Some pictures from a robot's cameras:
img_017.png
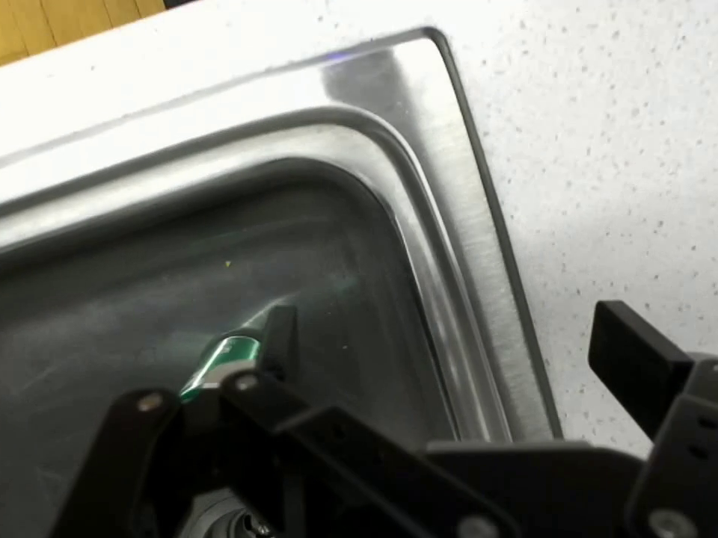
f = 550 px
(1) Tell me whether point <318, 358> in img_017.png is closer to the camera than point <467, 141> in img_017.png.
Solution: No
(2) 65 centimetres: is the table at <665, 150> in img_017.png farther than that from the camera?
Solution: No
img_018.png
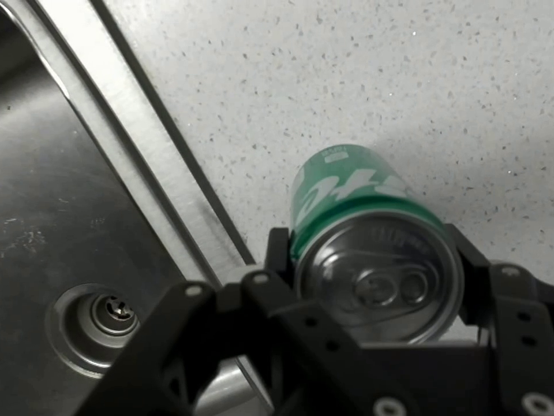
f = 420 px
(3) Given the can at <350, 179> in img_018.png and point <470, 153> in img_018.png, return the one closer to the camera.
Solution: The can at <350, 179> in img_018.png
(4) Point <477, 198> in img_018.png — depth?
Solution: Approx. 27.4 centimetres
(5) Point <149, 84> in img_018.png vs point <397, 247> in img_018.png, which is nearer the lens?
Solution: Point <397, 247> in img_018.png
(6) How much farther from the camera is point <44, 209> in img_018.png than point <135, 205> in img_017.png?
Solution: 15.3 centimetres
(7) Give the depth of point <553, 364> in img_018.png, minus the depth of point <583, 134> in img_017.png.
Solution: -19.0 centimetres
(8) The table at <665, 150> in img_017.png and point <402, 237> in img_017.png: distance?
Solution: Approx. 13.5 centimetres
